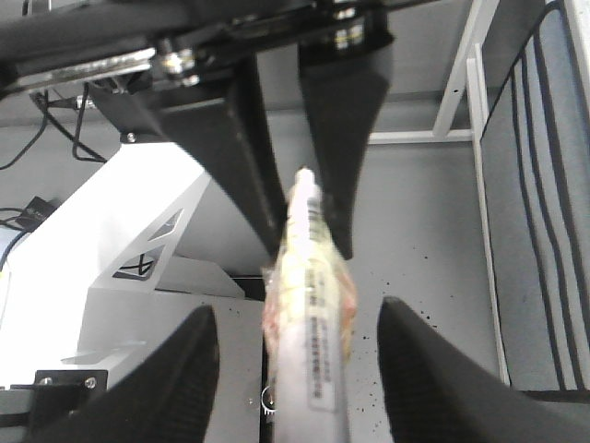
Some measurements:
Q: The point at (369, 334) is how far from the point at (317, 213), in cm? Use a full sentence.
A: The 3D distance between the point at (317, 213) and the point at (369, 334) comes to 101.4 centimetres.
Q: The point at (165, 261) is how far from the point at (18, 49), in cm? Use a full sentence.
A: The 3D distance between the point at (18, 49) and the point at (165, 261) comes to 48.6 centimetres.
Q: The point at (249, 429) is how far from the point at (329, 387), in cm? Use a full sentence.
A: The 3D distance between the point at (329, 387) and the point at (249, 429) comes to 81.0 centimetres.
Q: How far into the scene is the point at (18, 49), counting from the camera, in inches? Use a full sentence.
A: Looking through the camera, the point at (18, 49) is about 4.3 inches away.
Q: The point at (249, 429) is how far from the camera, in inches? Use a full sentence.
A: The camera sees the point at (249, 429) at a depth of 31.8 inches.
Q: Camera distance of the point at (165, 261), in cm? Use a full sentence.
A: The depth of the point at (165, 261) is 57.2 centimetres.
